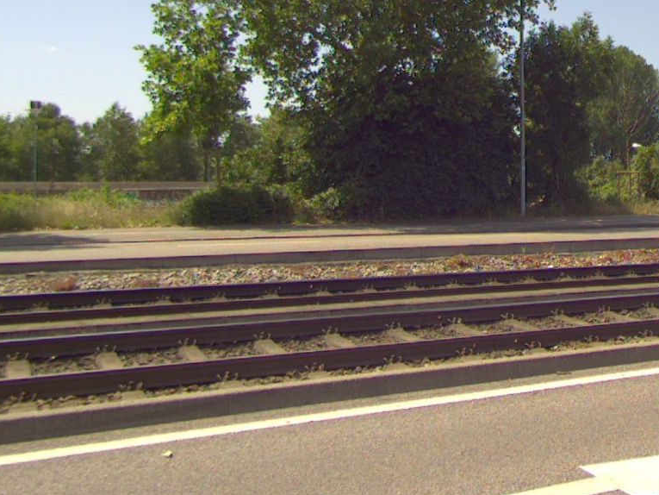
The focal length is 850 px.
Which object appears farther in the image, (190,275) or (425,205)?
(425,205)

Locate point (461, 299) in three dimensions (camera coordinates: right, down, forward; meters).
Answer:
(1.51, 0.58, 9.66)

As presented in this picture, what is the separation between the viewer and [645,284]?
35.3 ft

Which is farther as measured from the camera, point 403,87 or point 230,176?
point 230,176

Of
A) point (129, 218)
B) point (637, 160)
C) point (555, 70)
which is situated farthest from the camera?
point (637, 160)

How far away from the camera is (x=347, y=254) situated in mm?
13345

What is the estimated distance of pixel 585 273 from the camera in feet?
37.8

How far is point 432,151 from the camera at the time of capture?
93.8ft

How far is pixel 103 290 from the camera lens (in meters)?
10.9

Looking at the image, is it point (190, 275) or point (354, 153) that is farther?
point (354, 153)

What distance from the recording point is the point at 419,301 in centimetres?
955

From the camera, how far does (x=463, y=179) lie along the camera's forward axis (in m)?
29.7

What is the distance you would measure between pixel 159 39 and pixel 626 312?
2002 centimetres

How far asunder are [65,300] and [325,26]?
1767 centimetres

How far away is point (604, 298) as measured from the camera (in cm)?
979

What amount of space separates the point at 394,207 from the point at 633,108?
12394 mm

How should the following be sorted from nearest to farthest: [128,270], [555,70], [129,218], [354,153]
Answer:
[128,270]
[129,218]
[354,153]
[555,70]

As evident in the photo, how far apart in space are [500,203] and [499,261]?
56.8 feet

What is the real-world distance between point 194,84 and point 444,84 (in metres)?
7.95

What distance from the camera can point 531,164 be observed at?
31551 mm

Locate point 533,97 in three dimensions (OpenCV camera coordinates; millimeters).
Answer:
(8244, -5822, 33376)

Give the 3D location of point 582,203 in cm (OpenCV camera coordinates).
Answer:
(976, -154, 3178)

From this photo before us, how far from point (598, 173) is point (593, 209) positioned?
9.36 metres
